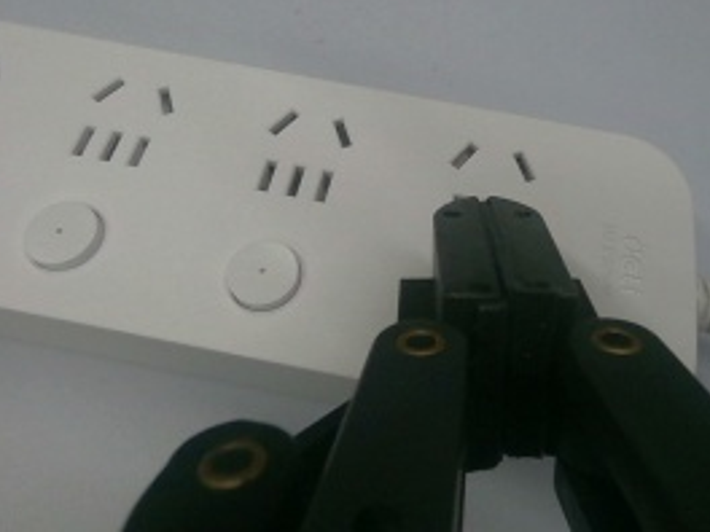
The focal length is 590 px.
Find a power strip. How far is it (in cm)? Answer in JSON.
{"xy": [135, 202], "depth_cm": 12.2}
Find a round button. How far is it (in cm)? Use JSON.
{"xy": [65, 229], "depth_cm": 11.7}
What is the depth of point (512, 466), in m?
0.125
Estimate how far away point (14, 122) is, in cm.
12.9
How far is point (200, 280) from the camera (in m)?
0.115
